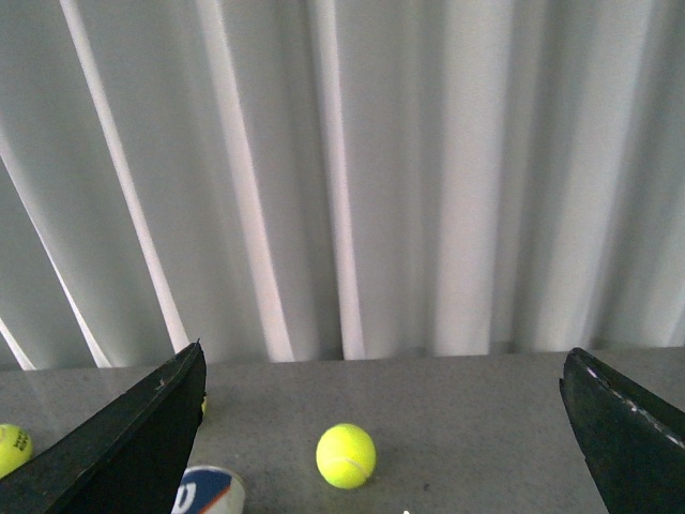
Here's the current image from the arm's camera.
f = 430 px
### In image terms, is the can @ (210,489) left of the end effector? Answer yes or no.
Yes.

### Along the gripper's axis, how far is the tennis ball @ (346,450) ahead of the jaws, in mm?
220 millimetres.

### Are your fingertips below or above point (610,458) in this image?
Above.

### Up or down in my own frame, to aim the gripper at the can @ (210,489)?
Down.

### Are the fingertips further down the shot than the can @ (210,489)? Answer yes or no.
No.

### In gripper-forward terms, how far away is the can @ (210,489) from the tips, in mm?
172 millimetres.

